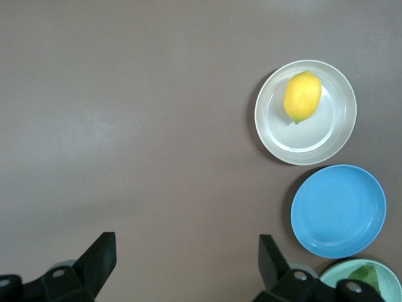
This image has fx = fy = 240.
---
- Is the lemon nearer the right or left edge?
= right
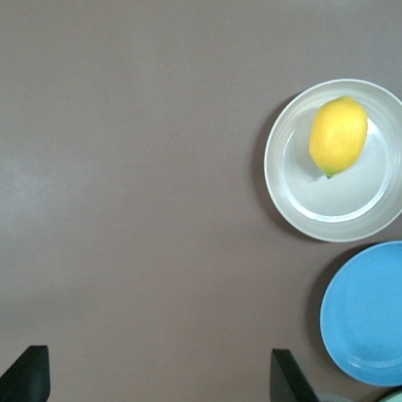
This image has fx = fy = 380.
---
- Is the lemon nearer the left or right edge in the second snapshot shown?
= right
